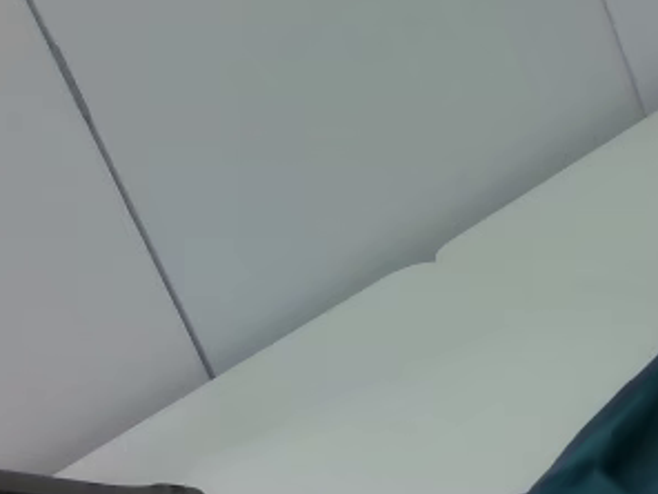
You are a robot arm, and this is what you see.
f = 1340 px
**Question:** Estimate the distance from the camera to the spot at (490,150). Measure in millimeters.
**Answer:** Along the camera's viewing axis, the spot at (490,150) is 960 millimeters out.

**Question:** I'd like the distance from the camera to the spot at (127,363). Measure in millimeters.
**Answer:** The camera is separated from the spot at (127,363) by 867 millimeters.

**Question:** Relative to the camera, is the spot at (532,103) nearer than the spot at (21,285)? Reply YES or NO.
**Answer:** NO

**Question:** Give me the range from the camera to the spot at (416,270). Measure in millimeters.
**Answer:** The distance between the lens and the spot at (416,270) is 896 millimeters.

**Question:** Tell me the distance from the camera to the spot at (321,63). Measure in millimeters.
**Answer:** The scene depth at the spot at (321,63) is 897 millimeters.

